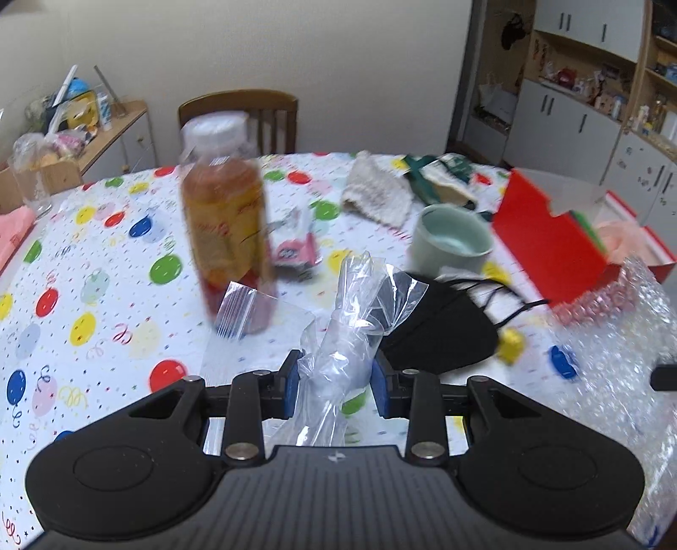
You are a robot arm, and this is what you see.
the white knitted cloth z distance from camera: 43.3 centimeters
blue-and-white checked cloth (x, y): no blue-and-white checked cloth visible
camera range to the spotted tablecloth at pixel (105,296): 29.9 centimeters
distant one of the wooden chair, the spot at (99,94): the wooden chair
